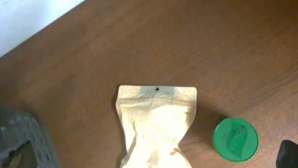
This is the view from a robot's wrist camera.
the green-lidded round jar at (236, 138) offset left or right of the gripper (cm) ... 11 right
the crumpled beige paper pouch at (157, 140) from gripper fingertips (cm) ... 33
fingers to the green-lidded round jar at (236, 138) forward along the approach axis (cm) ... 20
